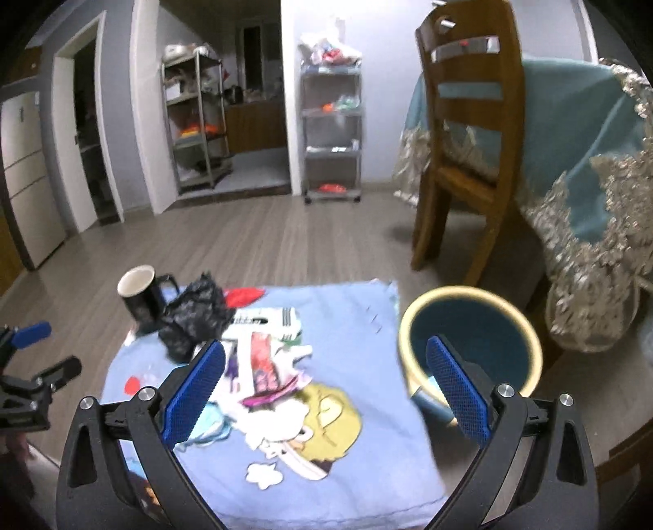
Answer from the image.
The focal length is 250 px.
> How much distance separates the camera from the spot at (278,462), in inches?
9 in
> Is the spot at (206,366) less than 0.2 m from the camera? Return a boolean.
true
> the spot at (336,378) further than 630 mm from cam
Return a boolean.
false
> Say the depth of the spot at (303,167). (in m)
1.50 m
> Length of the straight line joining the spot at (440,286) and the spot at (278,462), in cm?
78 cm
